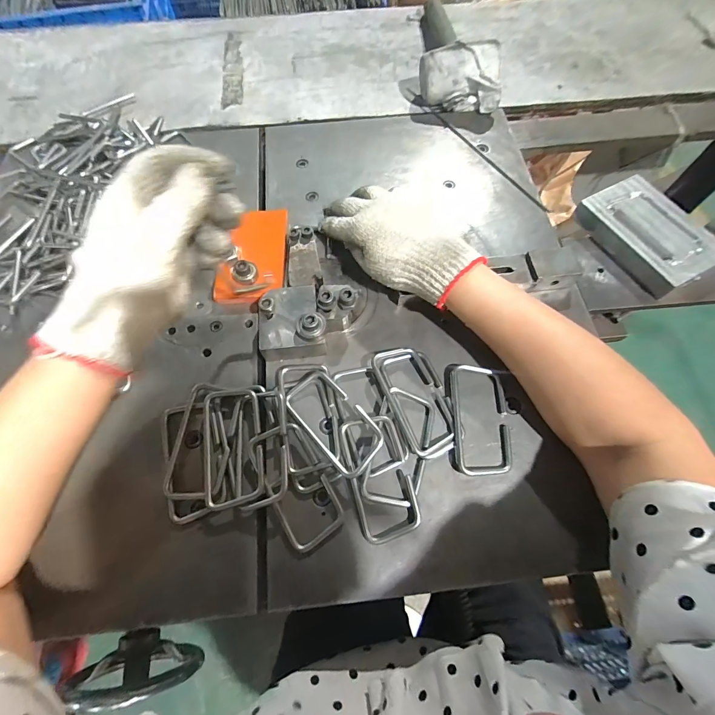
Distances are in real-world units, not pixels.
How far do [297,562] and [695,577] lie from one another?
265mm

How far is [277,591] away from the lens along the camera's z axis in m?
0.294

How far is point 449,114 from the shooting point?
542 mm

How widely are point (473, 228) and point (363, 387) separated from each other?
25.1 cm

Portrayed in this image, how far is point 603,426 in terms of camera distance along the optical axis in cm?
28.4

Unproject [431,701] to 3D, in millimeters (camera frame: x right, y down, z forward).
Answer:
(58, 270, 283)

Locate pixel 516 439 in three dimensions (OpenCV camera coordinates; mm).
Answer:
(150, 77, 340)

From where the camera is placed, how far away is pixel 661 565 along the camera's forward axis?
21.5 cm

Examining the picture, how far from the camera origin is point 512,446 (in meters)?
0.337

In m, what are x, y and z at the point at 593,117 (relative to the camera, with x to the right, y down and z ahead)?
(0.354, -0.359, 0.540)

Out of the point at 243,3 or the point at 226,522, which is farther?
the point at 243,3

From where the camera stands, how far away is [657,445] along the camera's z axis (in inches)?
10.35

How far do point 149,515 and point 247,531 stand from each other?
0.284 feet

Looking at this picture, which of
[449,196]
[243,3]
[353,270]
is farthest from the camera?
[243,3]

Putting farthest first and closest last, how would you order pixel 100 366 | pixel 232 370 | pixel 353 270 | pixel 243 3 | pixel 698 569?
pixel 243 3
pixel 353 270
pixel 232 370
pixel 100 366
pixel 698 569

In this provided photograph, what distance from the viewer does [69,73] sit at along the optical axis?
1.933ft

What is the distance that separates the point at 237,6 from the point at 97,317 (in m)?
1.563

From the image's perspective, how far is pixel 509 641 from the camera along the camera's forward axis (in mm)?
495

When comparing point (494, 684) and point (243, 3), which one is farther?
point (243, 3)

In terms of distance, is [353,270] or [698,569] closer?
[698,569]

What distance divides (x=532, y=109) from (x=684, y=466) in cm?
55.6

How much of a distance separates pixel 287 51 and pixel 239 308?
1.686 ft

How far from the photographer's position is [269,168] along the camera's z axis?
496 mm
